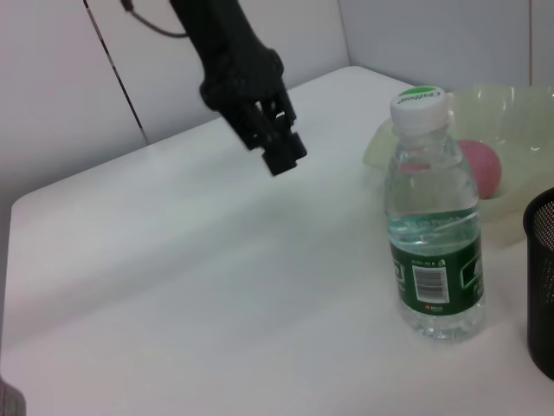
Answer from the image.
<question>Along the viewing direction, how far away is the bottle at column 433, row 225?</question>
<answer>roughly 32.8 cm</answer>
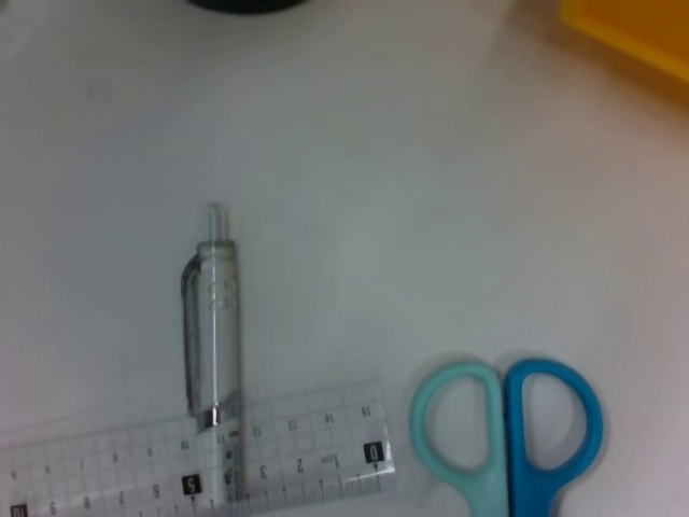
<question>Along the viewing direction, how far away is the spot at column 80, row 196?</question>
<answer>roughly 19.6 cm</answer>
